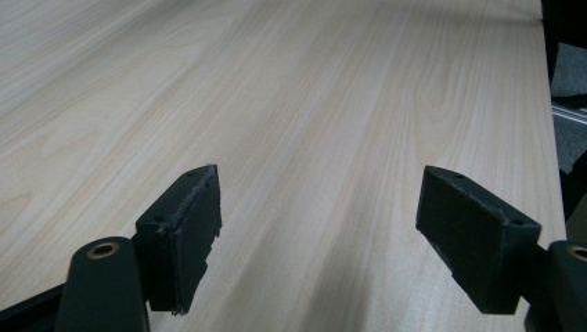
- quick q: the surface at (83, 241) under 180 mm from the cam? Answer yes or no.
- yes
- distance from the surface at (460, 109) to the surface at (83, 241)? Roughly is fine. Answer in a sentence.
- The straight-line distance between the surface at (460, 109) and the surface at (83, 241) is 215 mm.
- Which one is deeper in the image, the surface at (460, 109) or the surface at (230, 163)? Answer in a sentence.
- Comparing the surface at (230, 163) with the surface at (460, 109), the object at greater depth is the surface at (460, 109).
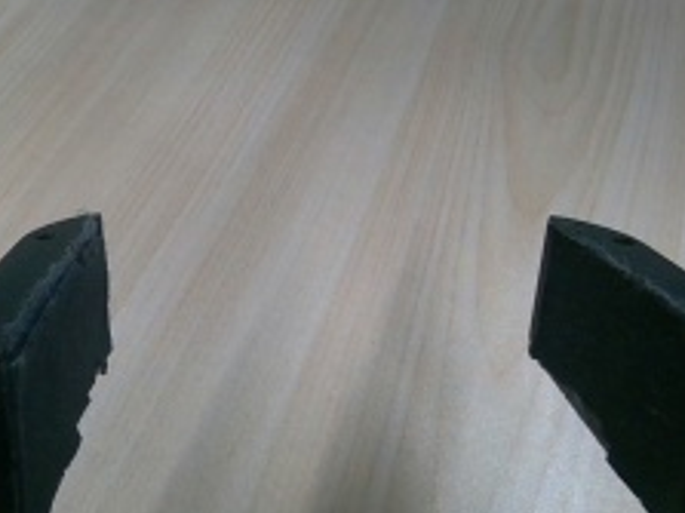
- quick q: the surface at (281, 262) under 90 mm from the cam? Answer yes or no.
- no
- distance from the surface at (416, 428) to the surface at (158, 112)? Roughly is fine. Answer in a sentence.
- The straight-line distance between the surface at (416, 428) and the surface at (158, 112) is 104 mm.
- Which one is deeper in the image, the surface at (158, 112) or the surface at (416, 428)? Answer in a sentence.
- Comparing the surface at (416, 428) with the surface at (158, 112), the object at greater depth is the surface at (158, 112).
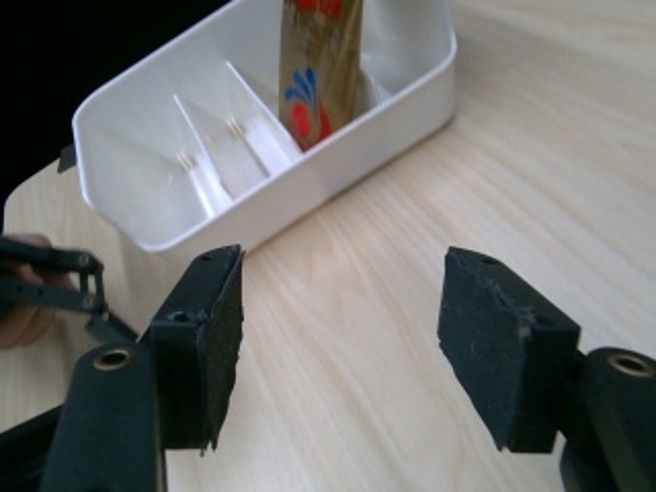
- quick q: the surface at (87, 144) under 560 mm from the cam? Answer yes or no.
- yes
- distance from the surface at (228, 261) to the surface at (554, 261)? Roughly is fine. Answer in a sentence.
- The straight-line distance between the surface at (228, 261) and the surface at (554, 261) is 186 mm.
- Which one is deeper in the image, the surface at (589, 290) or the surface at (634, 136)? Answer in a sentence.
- Comparing the surface at (634, 136) with the surface at (589, 290), the object at greater depth is the surface at (634, 136).
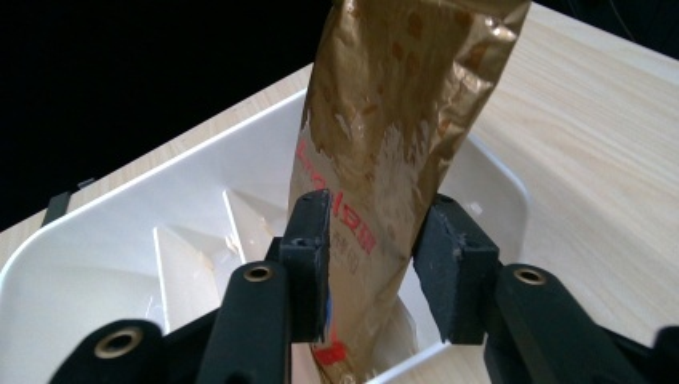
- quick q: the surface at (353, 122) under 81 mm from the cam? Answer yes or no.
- no
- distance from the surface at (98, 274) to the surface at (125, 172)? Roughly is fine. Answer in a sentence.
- The straight-line distance between the surface at (98, 274) and the surface at (125, 172) is 173 mm.
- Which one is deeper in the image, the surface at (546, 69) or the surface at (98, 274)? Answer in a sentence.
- Comparing the surface at (98, 274) with the surface at (546, 69), the object at greater depth is the surface at (546, 69).
